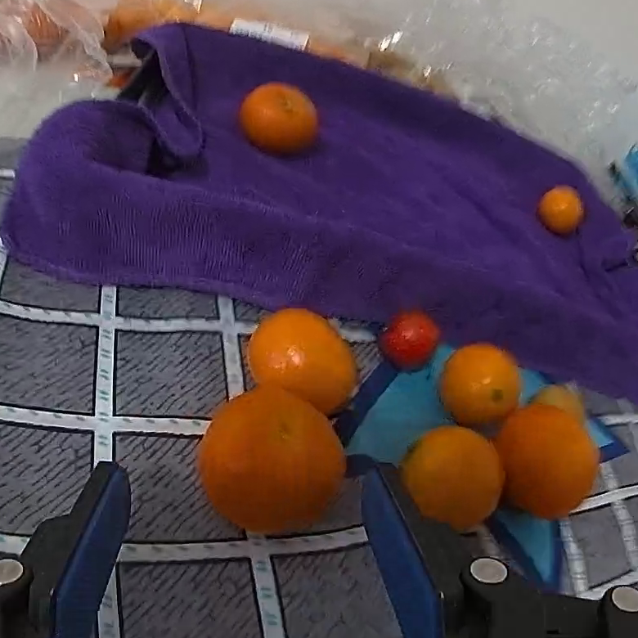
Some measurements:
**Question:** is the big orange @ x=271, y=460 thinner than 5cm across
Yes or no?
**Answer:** yes

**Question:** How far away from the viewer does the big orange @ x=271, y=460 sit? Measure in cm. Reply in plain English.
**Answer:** The big orange @ x=271, y=460 is at a depth of 12.1cm.

